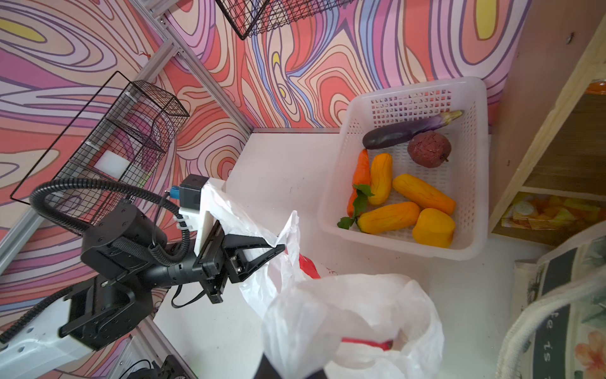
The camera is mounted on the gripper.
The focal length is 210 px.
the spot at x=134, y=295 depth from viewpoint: 271 mm
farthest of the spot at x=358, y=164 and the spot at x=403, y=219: The spot at x=358, y=164
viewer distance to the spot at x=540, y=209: 332 mm
